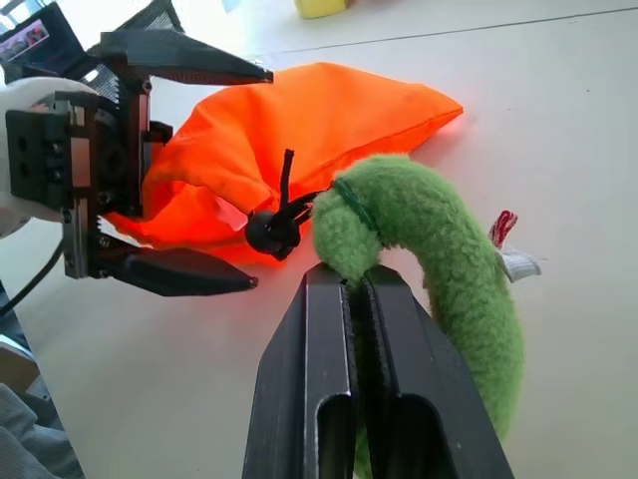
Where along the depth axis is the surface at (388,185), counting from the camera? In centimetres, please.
Approx. 9.1 centimetres

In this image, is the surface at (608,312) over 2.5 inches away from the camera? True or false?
True

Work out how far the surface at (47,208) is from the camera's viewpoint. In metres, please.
Approx. 0.166 metres

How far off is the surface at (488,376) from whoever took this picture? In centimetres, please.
Approx. 8.1 centimetres

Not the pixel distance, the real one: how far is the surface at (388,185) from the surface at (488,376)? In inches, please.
Approx. 1.8 inches

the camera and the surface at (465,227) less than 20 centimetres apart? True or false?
True

